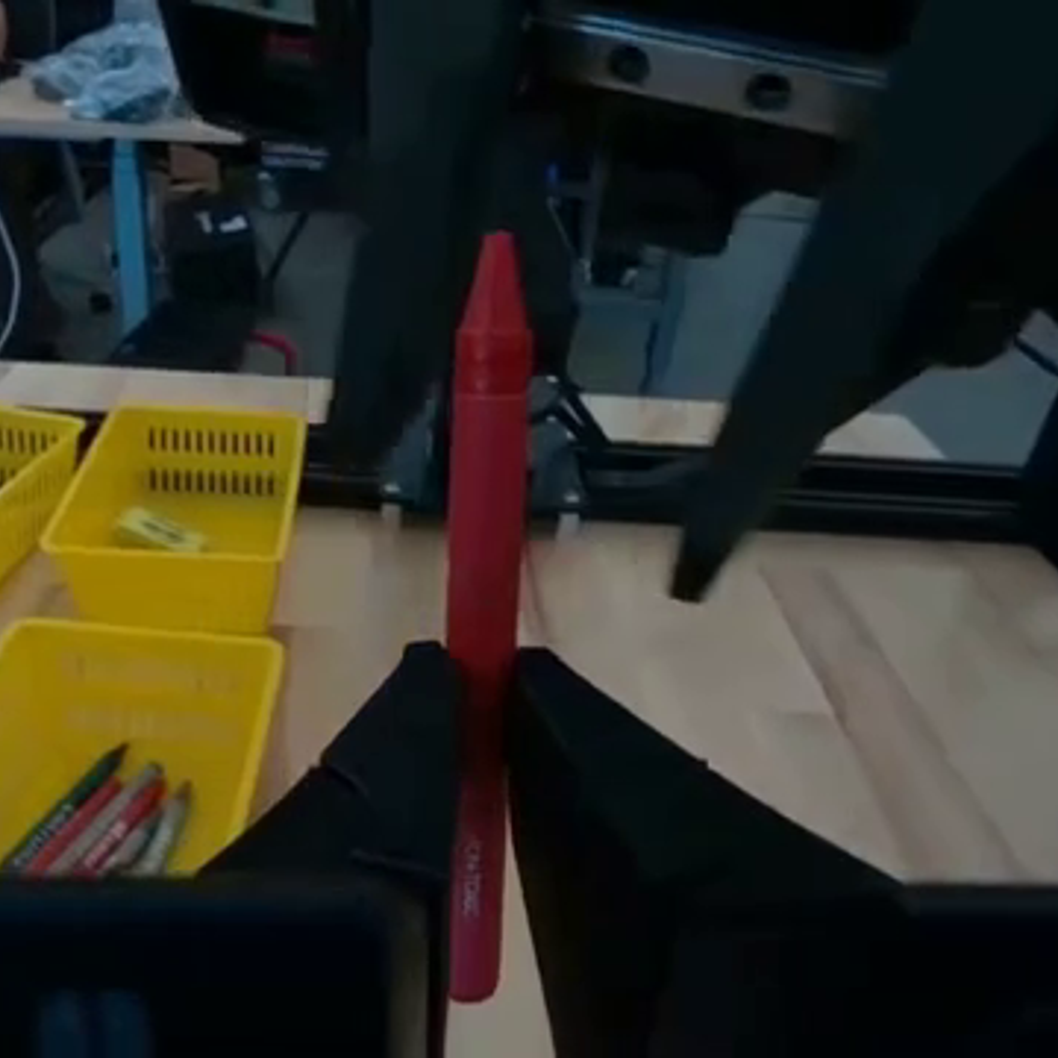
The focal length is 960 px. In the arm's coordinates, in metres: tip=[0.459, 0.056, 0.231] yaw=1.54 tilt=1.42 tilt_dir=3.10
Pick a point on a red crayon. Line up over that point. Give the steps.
Red crayon: at (480, 589)
Where the gripper would land: (497, 703)
Gap right in the picture ≈ -0.003 m
Gap up in the picture ≈ -0.001 m
Picture right, in the arm's axes = (cos(yaw), sin(yaw)) = (cos(1.54), sin(1.54)) = (0.031, 1.000)
Picture up, in the arm's axes = (-sin(yaw), cos(yaw)) = (-1.000, 0.031)
Move = gap right · picture right + gap up · picture up = -0.003 · (0.031, 1.000) + (-0.001) · (-1.000, 0.031) = (0.001, -0.003) m
Goal = tip + move = (0.459, 0.056) + (0.001, -0.003) = (0.460, 0.053) m
Length of the move = √(0.001² + (-0.003)²) = 0.003 m
Already lined up (within 0.02 m)? 0.003 < 0.02, so yes
